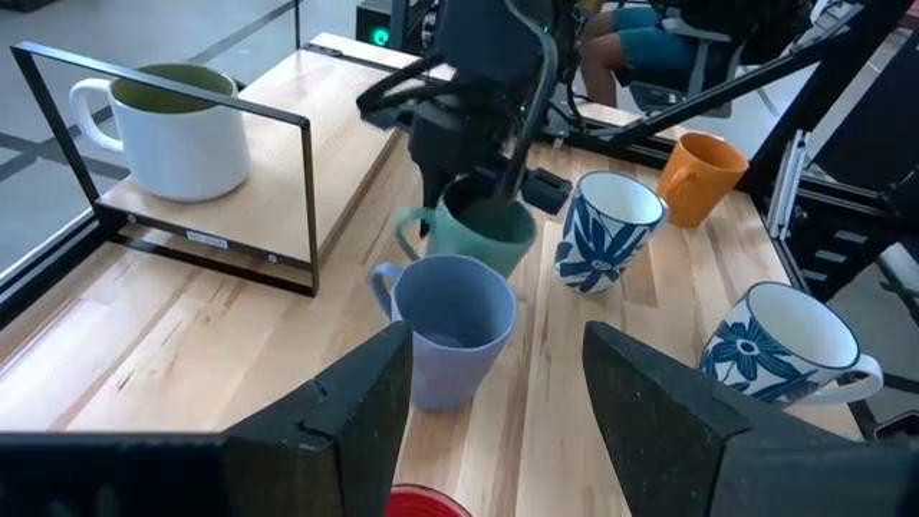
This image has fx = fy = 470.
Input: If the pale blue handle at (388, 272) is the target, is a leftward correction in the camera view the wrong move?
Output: no
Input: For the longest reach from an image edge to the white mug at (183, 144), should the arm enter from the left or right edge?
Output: right
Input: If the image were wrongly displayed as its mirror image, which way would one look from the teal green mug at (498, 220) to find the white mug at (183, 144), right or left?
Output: right
